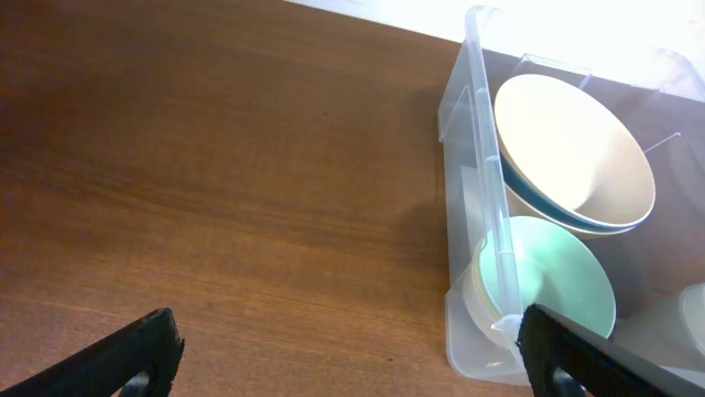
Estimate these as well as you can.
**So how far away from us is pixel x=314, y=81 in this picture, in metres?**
~0.490 metres

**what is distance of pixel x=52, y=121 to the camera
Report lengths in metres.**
~0.382 metres

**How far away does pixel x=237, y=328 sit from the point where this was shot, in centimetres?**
~30.3 centimetres

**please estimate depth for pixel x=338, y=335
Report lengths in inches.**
~12.4 inches

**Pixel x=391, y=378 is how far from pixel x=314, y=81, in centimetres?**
~37.6 centimetres

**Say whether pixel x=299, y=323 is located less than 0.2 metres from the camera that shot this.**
nope

